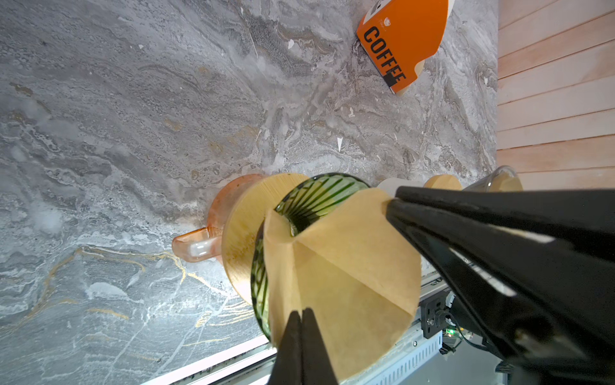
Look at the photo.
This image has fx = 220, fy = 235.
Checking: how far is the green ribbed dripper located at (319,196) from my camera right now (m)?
0.121 metres.

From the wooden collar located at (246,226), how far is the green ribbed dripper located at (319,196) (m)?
0.057 metres.

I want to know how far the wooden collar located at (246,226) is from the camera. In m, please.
0.146 metres.

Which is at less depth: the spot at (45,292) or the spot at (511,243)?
The spot at (511,243).

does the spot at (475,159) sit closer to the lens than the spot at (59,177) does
No.

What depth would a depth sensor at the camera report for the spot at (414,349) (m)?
0.415 metres.

